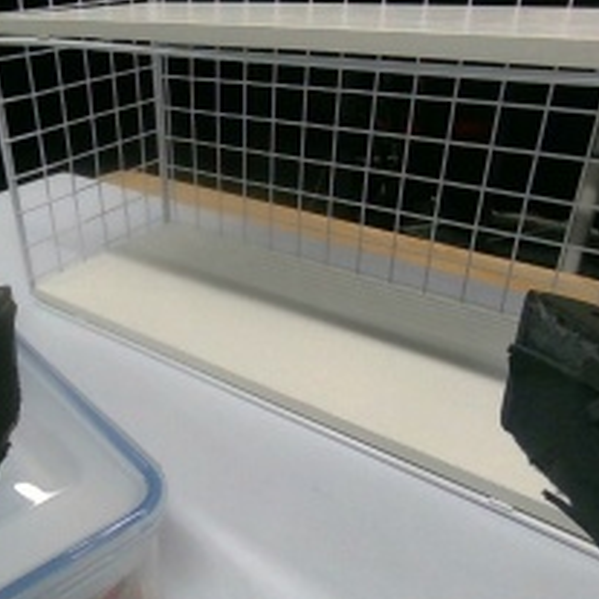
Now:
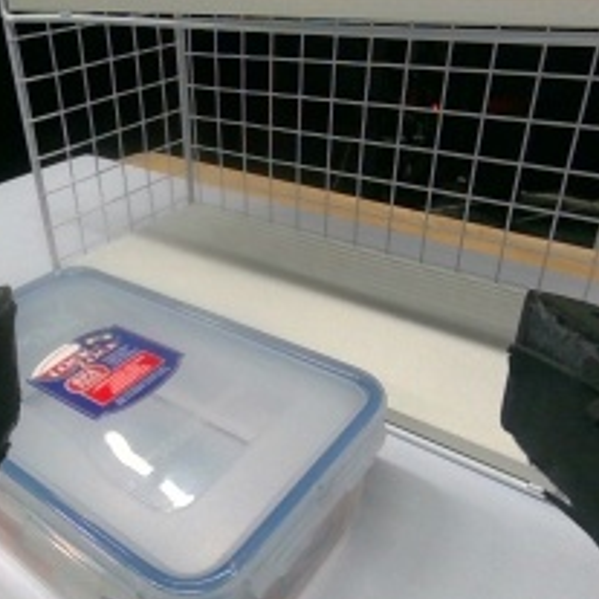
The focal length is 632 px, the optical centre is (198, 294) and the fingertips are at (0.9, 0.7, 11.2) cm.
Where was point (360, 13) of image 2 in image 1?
[329, 45]
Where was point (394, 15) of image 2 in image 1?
[362, 48]
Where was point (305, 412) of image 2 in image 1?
[281, 432]
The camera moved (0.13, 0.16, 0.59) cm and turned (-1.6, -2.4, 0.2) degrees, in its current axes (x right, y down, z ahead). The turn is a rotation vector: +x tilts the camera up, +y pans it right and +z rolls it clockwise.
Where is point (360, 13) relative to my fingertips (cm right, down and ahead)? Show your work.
Match in image 1: (329, 45)
Lens distortion: small
With the camera's turn undone = (329, 45) rotated by (1.6, 2.4, -0.2) degrees = (358, 21)
Parallax in y = 21 − 13 = 8 px, too small to triangulate
Depth ≈ 25.3 cm
Right of the camera ≈ 6.5 cm
Down from the camera ≈ -11.4 cm
Offset = (right, down, depth) − fingertips = (6.5, -11.4, 25.3) − (0.9, 0.7, 11.2) = (5.6, -12.1, 14.1) cm
If I closed now, would that point be between the fingertips? no
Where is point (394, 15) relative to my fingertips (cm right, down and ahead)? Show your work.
Match in image 1: (362, 48)
Lens distortion: small
With the camera's turn undone = (362, 48) rotated by (1.6, 2.4, -0.2) degrees = (392, 24)
Parallax in y = 24 − 15 = 9 px, too small to triangulate
Depth ≈ 24.7 cm
Right of the camera = (x − centre x) × depth ÷ focal length = (394 − 198) × 24.7 ÷ 632 = 7.7 cm
Down from the camera = (y − centre y) × depth ÷ focal length = (15 − 294) × 24.7 ÷ 632 = -10.9 cm
Offset = (right, down, depth) − fingertips = (7.7, -10.9, 24.7) − (0.9, 0.7, 11.2) = (6.8, -11.6, 13.5) cm
If I closed now, would that point be between the fingertips? no
